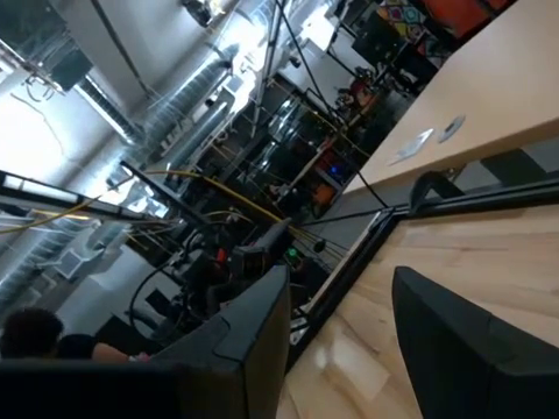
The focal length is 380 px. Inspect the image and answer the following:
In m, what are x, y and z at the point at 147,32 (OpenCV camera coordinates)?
(-1.151, -1.554, 3.389)

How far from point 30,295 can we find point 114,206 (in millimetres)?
1443

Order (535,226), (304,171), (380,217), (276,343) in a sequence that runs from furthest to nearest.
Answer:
1. (304,171)
2. (380,217)
3. (535,226)
4. (276,343)

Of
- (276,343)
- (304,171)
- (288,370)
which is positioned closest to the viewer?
(276,343)

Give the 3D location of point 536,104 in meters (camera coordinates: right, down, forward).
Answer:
(0.362, -0.149, 0.506)

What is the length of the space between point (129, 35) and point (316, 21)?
7.666 ft

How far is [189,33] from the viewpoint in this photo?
12.890 ft

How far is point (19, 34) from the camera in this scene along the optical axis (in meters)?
1.963

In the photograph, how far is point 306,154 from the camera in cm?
514.3

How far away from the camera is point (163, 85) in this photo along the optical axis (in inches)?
163.11

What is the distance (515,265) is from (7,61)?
2.662m

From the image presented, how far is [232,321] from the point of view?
0.070 m

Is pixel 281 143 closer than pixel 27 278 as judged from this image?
No

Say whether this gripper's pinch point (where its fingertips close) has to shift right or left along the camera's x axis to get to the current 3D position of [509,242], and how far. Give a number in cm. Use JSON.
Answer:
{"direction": "right", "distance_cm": 24.4}

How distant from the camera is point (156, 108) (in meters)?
4.088

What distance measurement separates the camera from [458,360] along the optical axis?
0.065 metres

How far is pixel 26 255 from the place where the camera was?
12.016 feet

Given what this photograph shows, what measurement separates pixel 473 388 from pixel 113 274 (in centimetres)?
496.6

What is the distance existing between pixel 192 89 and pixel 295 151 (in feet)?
5.136

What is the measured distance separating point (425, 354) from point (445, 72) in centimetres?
140.8

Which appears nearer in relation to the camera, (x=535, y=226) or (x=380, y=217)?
(x=535, y=226)

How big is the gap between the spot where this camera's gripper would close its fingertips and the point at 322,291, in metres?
0.740

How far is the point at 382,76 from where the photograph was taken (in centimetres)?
383.3

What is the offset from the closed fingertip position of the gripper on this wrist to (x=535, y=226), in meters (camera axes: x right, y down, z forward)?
(0.261, -0.001, 0.284)

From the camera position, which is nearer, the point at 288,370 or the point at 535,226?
the point at 535,226

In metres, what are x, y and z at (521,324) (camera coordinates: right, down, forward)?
(0.214, 0.102, 0.319)

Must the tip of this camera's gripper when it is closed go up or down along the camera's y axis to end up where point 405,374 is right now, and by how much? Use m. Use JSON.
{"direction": "down", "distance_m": 0.165}
